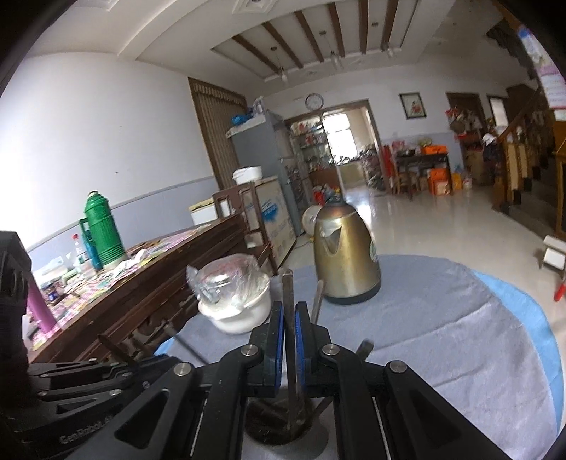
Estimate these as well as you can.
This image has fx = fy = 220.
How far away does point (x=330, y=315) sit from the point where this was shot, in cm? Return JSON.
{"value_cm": 45.3}
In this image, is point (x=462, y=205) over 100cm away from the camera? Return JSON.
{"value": true}
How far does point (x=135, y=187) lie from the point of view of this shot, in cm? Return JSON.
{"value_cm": 137.8}
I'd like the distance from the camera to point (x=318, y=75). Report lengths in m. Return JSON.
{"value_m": 3.182}
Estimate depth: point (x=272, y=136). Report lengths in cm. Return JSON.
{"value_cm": 254.7}
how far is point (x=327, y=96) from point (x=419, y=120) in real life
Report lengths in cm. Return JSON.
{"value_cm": 193.4}
